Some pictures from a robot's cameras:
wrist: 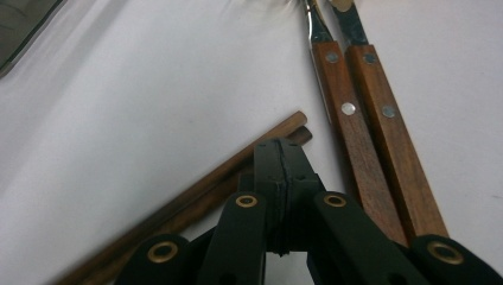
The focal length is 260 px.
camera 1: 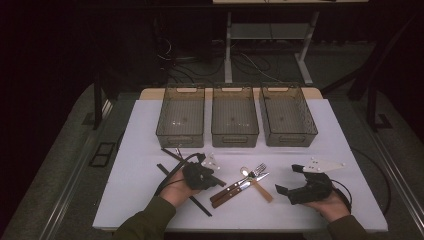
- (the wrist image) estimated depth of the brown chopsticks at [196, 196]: 4.3 in
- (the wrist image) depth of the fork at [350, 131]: 4.3 in
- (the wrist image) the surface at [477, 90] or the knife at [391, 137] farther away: the surface at [477, 90]
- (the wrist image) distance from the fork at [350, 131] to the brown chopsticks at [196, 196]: 2.8 in
